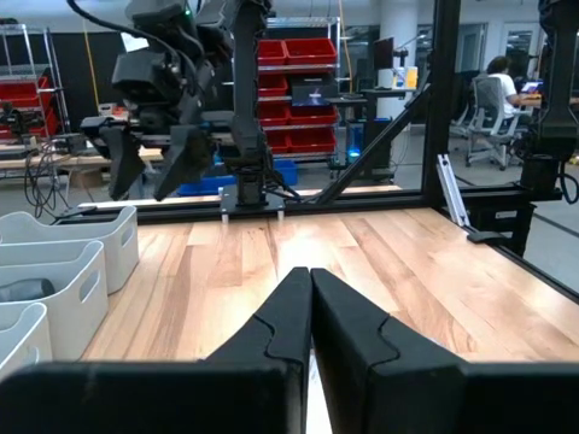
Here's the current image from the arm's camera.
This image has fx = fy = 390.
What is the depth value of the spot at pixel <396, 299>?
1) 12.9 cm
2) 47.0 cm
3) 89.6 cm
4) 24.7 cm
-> 2
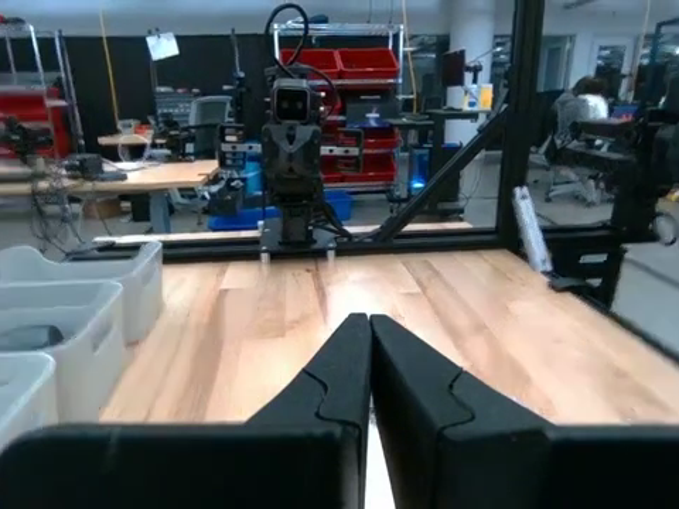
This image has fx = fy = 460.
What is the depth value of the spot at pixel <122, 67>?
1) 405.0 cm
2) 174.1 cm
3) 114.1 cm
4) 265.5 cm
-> 1
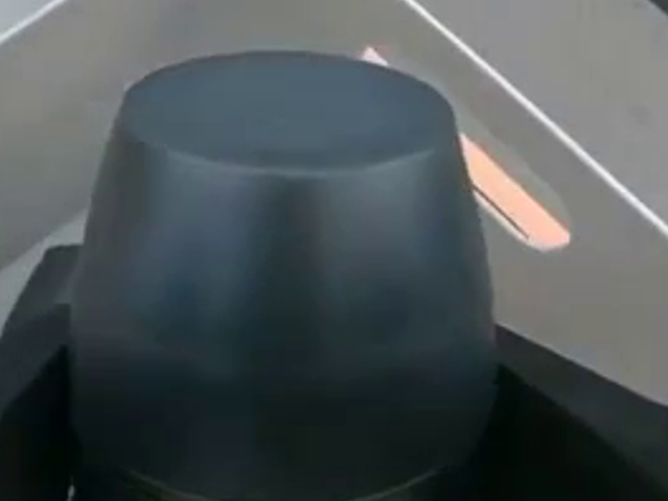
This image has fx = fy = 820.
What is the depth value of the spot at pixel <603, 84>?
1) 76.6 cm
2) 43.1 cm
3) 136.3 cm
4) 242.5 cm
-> 3
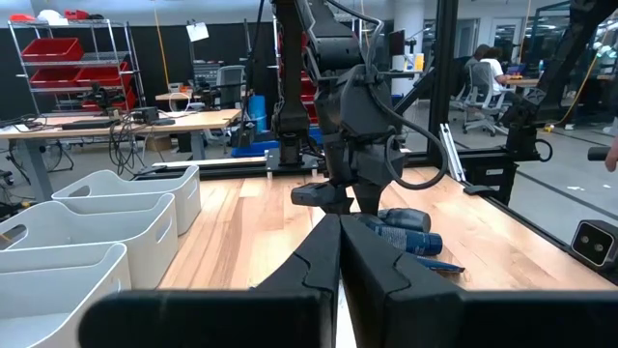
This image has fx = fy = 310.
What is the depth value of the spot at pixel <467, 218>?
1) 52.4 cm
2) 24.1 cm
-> 1
